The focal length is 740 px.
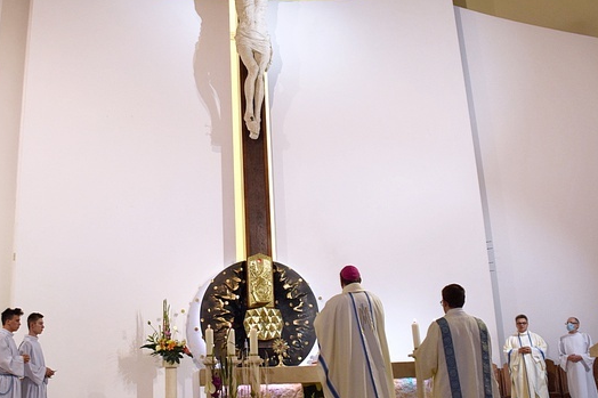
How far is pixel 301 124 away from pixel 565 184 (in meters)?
3.61

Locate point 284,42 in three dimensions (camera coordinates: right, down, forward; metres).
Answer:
(-0.17, -1.90, 9.00)

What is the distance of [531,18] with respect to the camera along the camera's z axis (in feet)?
35.6

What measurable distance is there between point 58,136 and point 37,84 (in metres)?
0.63

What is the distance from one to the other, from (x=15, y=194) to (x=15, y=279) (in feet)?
3.92

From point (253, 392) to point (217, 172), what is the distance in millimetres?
3997

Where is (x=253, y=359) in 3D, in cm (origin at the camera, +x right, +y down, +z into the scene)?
(-29, 104, 480)

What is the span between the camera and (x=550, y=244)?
9534 mm

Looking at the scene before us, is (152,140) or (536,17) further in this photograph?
(536,17)

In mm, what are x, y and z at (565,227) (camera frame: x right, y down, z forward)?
(3372, 360, 9628)

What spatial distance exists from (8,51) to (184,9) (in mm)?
2164

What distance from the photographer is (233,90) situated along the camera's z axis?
8.65 metres

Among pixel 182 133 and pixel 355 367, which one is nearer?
pixel 355 367

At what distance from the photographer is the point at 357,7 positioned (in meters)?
9.25

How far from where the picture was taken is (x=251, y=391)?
481 cm

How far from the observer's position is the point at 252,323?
7.73 m

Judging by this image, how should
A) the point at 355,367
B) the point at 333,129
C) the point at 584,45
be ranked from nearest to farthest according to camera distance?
the point at 355,367, the point at 333,129, the point at 584,45

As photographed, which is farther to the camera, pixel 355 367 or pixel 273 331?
pixel 273 331

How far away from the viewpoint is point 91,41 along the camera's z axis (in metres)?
8.40

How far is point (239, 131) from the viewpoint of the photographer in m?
8.50

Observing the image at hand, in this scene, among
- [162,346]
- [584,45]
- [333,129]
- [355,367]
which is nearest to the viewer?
[355,367]

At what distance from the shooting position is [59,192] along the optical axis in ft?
25.7

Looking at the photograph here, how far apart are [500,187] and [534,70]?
5.84 feet
